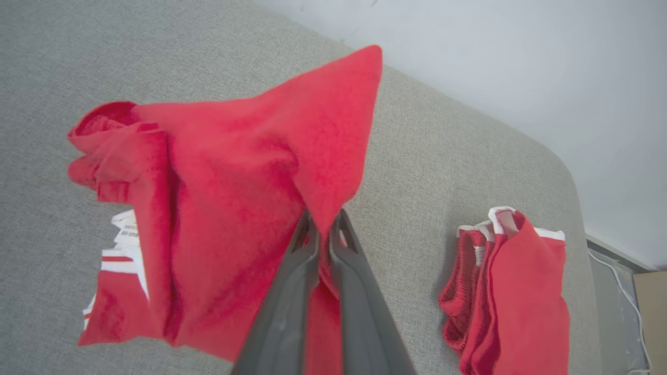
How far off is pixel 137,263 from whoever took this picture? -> 16.8 cm, roughly.
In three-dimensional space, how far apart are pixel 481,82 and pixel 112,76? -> Close to 55.7 cm.
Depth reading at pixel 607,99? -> About 43.3 cm.
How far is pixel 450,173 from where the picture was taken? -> 30.6 cm from the camera.
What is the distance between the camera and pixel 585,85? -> I'd estimate 42.6 cm.
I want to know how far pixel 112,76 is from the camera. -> The camera is 22.4 cm from pixel 112,76.
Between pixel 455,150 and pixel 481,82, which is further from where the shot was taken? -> Pixel 481,82, I'd say.
